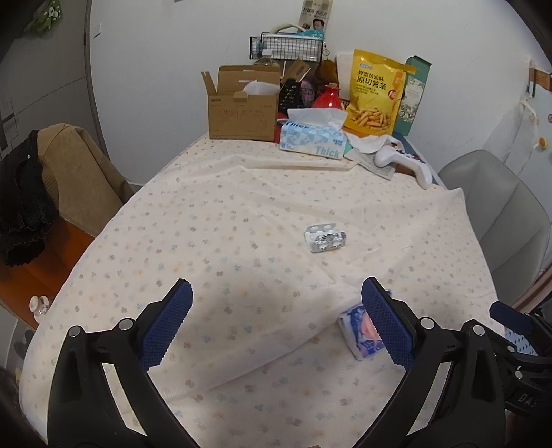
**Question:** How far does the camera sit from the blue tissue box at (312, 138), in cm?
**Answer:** 40.9 centimetres

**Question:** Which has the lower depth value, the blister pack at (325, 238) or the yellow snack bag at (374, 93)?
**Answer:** the blister pack

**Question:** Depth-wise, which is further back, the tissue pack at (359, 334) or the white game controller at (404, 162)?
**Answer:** the white game controller

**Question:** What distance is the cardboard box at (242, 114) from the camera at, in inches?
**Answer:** 17.1 inches

